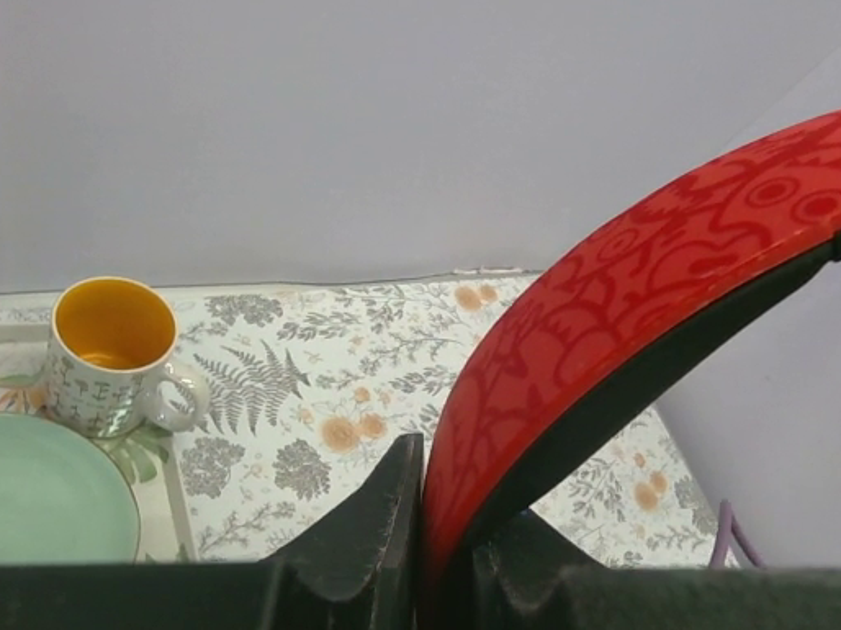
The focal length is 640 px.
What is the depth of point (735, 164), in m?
0.09
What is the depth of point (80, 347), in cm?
51.0
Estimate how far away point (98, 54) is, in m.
0.43
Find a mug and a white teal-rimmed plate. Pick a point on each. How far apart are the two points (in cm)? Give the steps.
Mug: at (112, 342), depth ≈ 52.8 cm
White teal-rimmed plate: at (28, 495), depth ≈ 49.2 cm
Difference in the image plane ≈ 12.9 cm
Depth difference = 52.8 - 49.2 = 3.6 cm
Distance = sqrt(difference in the image plane^2 + depth difference^2) = sqrt(12.9^2 + 3.6^2) = 13.4 cm
